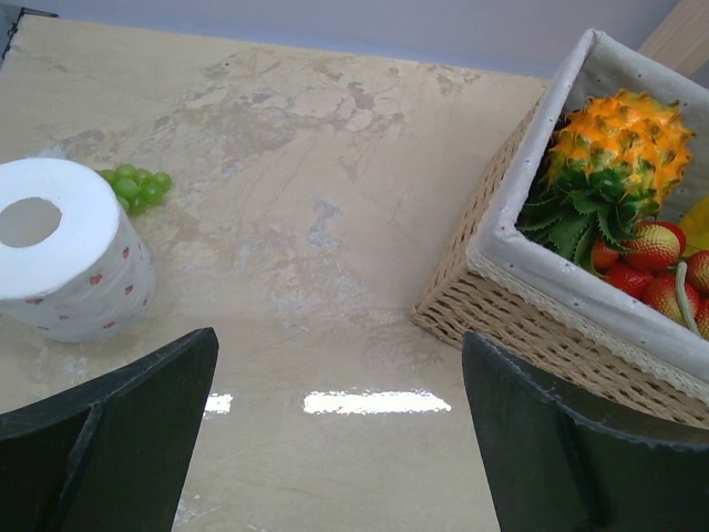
Operator: Which side, right or left, should the arm veer to deliberately nudge the bare white paper towel roll?
a: left
b: right
Robot: a
Operator: If a tool sits on the left side of the bare white paper towel roll in the camera's view and pushes it sideways, will the bare white paper towel roll move away from the gripper?
a: no
b: yes
Robot: a
